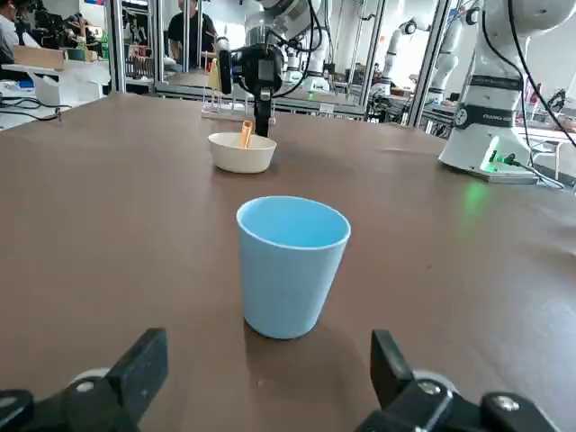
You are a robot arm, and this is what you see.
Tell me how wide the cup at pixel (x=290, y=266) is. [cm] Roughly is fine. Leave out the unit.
6
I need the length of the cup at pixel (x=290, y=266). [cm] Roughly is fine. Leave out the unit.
10
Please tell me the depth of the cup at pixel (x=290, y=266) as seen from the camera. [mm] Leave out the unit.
207
